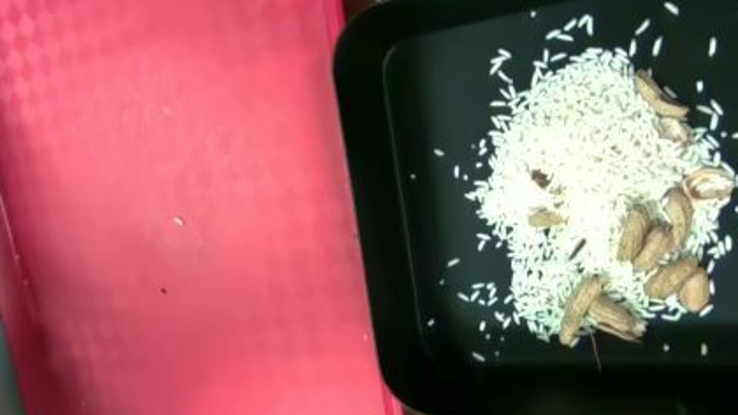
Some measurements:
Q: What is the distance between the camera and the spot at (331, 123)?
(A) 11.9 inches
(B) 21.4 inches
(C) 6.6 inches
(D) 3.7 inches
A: (A) 11.9 inches
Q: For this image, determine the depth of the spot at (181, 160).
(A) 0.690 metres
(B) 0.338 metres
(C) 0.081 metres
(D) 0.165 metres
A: (B) 0.338 metres
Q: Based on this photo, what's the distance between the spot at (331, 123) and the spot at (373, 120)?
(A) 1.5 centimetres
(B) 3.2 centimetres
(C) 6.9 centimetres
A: (B) 3.2 centimetres
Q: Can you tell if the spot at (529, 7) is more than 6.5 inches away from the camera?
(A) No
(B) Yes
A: (B) Yes
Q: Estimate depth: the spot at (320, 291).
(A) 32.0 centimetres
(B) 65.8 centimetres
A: (A) 32.0 centimetres
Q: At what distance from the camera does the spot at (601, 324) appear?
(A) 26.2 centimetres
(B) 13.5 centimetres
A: (A) 26.2 centimetres
